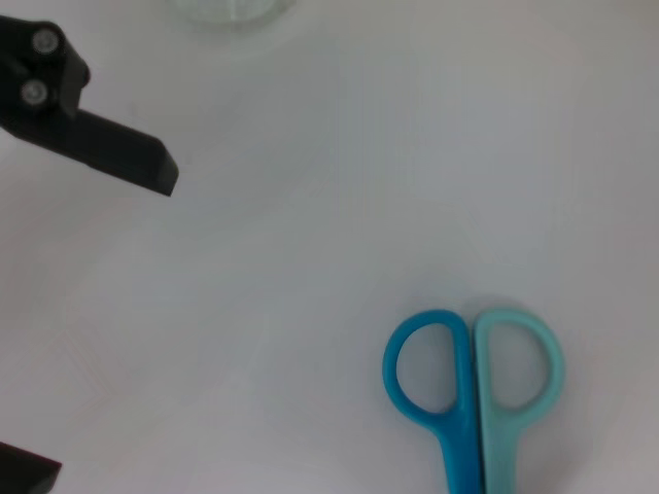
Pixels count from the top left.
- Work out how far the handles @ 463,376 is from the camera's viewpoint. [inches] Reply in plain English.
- The range from the camera to the handles @ 463,376 is 7.5 in.
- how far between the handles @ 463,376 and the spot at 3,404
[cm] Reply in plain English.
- The handles @ 463,376 and the spot at 3,404 sit about 14.7 cm from each other.
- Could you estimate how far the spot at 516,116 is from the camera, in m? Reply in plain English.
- From the viewpoint of this photo, the spot at 516,116 is 0.199 m away.
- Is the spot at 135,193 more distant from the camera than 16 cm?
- yes
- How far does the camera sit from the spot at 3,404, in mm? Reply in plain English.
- The spot at 3,404 sits 202 mm from the camera.
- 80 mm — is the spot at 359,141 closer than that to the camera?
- no
